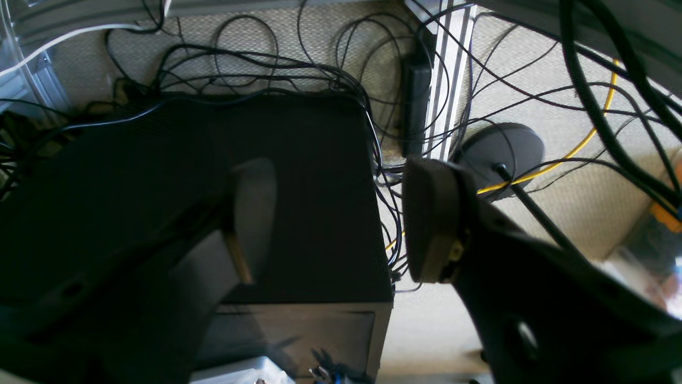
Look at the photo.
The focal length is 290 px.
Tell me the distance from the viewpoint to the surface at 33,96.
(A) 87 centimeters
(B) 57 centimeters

B

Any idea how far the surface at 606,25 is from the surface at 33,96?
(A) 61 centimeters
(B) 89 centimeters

B

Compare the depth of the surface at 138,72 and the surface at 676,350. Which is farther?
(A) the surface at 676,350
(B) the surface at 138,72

B

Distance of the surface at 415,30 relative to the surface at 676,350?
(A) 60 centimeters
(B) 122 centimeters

A

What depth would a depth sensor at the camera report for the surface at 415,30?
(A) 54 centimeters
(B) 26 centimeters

A

